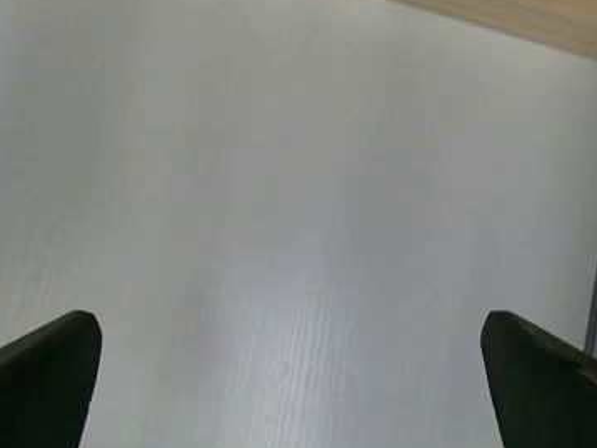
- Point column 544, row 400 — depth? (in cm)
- I'd estimate 11.3 centimeters.
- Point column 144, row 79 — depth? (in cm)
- I'd estimate 42.1 centimeters.
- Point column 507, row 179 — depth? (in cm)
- I'd estimate 45.8 centimeters.
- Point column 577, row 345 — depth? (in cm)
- I'd estimate 45.5 centimeters.
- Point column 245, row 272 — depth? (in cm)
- I'd estimate 42.0 centimeters.
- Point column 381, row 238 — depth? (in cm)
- I'd estimate 43.7 centimeters.
